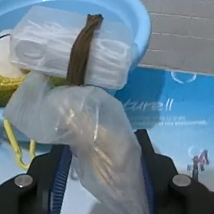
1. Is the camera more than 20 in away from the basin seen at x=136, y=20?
No
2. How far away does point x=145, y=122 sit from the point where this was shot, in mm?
259 mm
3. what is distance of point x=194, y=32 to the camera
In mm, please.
728 mm
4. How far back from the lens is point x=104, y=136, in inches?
4.3 in
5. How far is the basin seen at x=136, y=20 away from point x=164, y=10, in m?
0.535 m
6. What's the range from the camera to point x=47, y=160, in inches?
3.7 in
